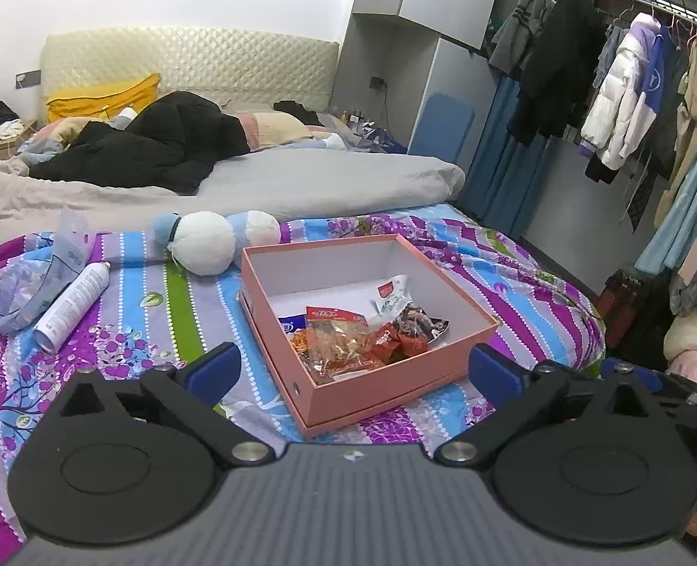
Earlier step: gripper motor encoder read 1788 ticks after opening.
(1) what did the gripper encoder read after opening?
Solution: 1788 ticks
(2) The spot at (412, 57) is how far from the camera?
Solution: 1.98m
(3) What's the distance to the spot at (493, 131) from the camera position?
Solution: 2.43m
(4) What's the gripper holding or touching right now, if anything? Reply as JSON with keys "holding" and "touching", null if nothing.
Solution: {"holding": null, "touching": null}
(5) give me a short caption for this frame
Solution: Pink box of snacks on a bed
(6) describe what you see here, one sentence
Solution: An open gripper faces a messy bedroom where an open pink box of packaged snacks sits on a colourful striped and floral bedspread, with a plush toy and a white spray can nearby and clothes hanging on the right.
